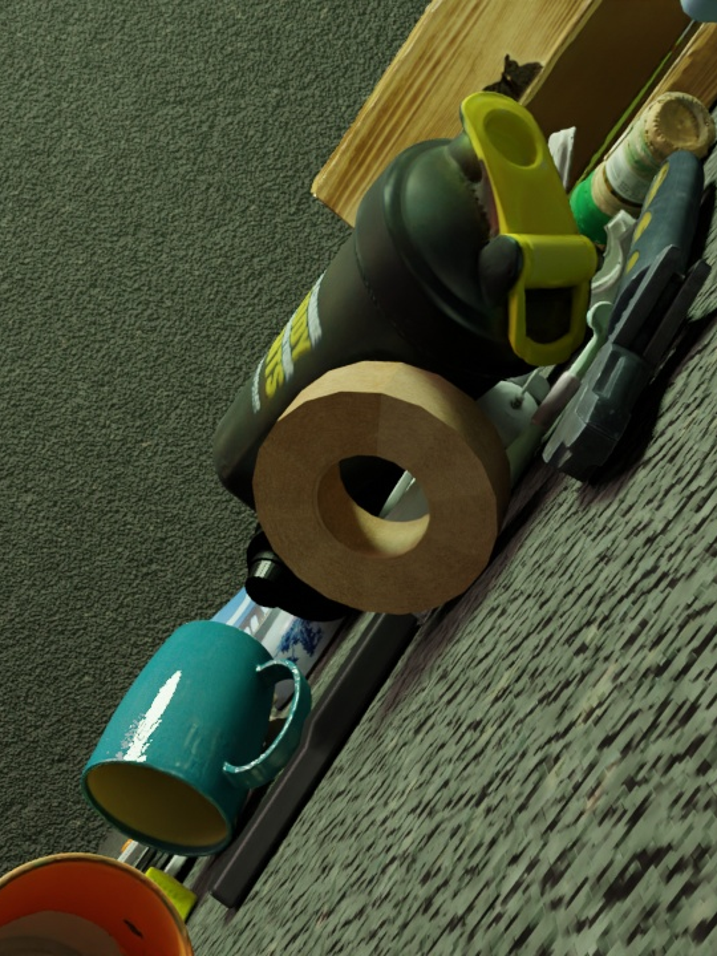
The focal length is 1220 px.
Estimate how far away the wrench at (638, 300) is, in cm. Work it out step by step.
Opposite edges: (703, 166), (573, 478)
Actual size across the line of sight ≈ 12.4 cm
Size in the image = √((703 − 573)² + (478 − 166)²) = 338 px
Depth = focal length × actual size ÷ size in the image = 1220 × 12.4 ÷ 338 = 44.8 cm
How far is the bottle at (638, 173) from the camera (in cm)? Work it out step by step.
Opposite edges: (574, 218), (705, 106)
Actual size across the line of sight ≈ 9.4 cm
Size in the image = √((705 − 574)² + (218 − 106)²) = 172 px
Depth = focal length × actual size ÷ size in the image = 1220 × 9.4 ÷ 172 = 66.7 cm
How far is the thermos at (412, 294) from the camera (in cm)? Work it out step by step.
Opposite edges: (213, 442), (595, 264)
Actual size across the line of sight ≈ 17.8 cm
Size in the image = √((595 − 213)² + (442 − 264)²) = 421 px
Depth = focal length × actual size ÷ size in the image = 1220 × 17.8 ÷ 421 = 51.6 cm
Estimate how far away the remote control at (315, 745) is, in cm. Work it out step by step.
Opposite edges: (402, 615), (216, 898)
Actual size across the line of sight ≈ 13.9 cm
Size in the image = √((402 − 216)² + (898 − 615)²) = 339 px
Depth = focal length × actual size ÷ size in the image = 1220 × 13.9 ÷ 339 = 50.0 cm
